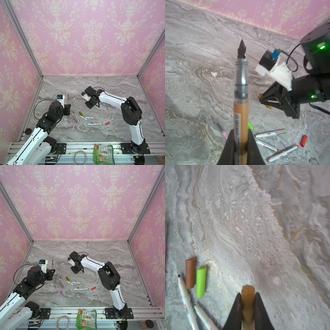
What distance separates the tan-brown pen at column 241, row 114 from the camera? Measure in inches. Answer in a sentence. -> Relative to the camera, the tan-brown pen at column 241, row 114 sits at a depth of 2.7 inches.
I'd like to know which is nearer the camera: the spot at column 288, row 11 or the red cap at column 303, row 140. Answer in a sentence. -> Of the spot at column 288, row 11 and the red cap at column 303, row 140, the camera is closer to the red cap at column 303, row 140.
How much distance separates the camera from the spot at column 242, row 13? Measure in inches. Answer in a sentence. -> The spot at column 242, row 13 is at a depth of 19.6 inches.
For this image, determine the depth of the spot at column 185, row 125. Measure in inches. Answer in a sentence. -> In camera coordinates, the spot at column 185, row 125 has a depth of 8.4 inches.
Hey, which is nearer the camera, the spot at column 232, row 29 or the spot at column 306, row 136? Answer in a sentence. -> Of the spot at column 232, row 29 and the spot at column 306, row 136, the one in front from the camera's view is the spot at column 306, row 136.
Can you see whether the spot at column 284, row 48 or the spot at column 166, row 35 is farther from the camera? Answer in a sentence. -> In this photo, of the spot at column 284, row 48 and the spot at column 166, row 35, the more distant one is the spot at column 284, row 48.
